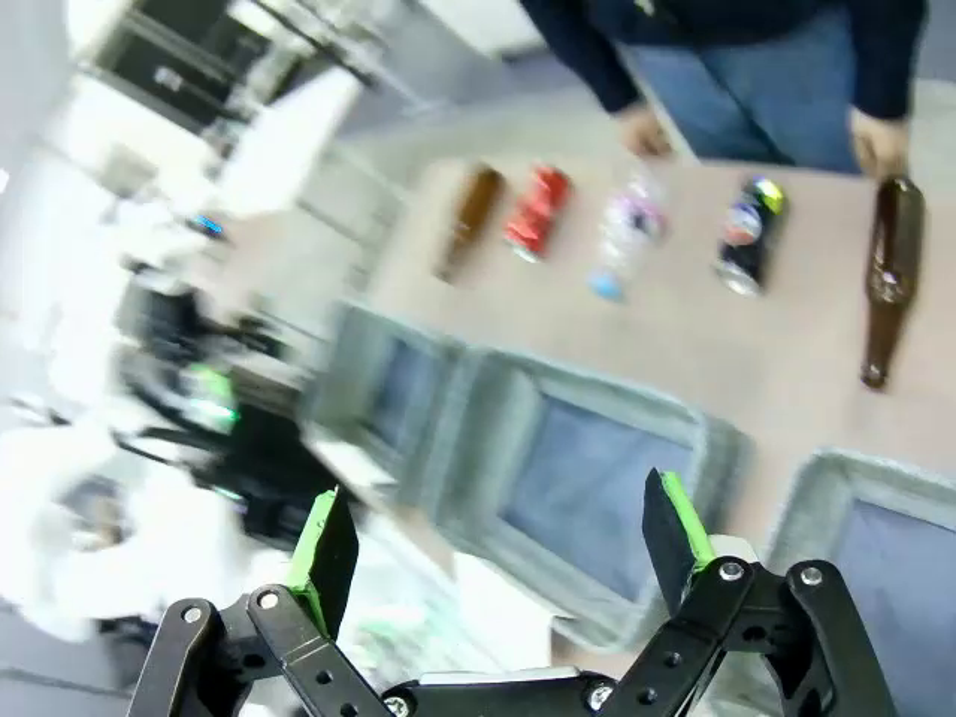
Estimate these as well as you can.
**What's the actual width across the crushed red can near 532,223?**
2.2 inches.

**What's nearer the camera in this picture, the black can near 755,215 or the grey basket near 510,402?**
The black can.

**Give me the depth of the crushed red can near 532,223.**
28.0 inches.

